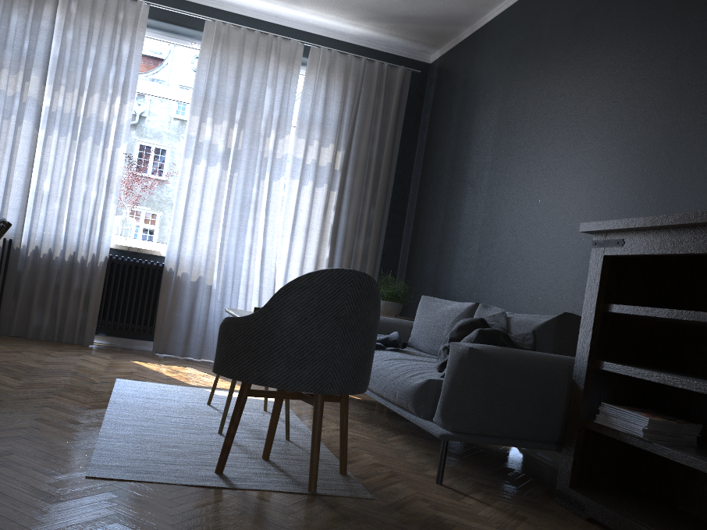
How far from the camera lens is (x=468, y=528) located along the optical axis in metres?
2.33

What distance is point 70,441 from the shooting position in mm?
2623

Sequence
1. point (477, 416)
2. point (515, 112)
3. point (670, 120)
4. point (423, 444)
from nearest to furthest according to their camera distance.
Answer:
point (477, 416), point (670, 120), point (423, 444), point (515, 112)

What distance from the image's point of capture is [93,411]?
3.18m

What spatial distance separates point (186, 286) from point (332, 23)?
2.57 metres

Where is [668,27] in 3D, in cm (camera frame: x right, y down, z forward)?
(150, -113, 334)

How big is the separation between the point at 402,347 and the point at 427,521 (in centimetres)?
203

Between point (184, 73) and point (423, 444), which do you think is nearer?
point (423, 444)

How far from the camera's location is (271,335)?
7.95ft

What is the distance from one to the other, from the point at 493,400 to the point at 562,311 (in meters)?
1.14

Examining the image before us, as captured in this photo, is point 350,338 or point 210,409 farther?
point 210,409

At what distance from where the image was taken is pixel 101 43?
17.9 ft

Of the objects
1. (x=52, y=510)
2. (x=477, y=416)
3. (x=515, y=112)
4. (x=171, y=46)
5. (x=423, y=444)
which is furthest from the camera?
(x=171, y=46)

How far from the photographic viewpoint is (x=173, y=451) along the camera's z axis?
2697 mm

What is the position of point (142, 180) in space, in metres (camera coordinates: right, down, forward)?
(-1.73, -0.69, 5.68)

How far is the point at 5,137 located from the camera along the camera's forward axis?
5.31m

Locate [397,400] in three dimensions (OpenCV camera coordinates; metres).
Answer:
(0.21, 0.64, 3.26)

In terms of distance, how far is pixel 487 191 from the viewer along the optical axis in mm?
4888

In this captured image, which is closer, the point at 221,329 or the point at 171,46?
the point at 221,329

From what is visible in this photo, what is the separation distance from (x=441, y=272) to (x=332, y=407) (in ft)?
5.24

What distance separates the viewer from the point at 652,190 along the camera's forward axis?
10.6 feet

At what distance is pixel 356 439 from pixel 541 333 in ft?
3.47

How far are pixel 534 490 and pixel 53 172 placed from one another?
4251 millimetres
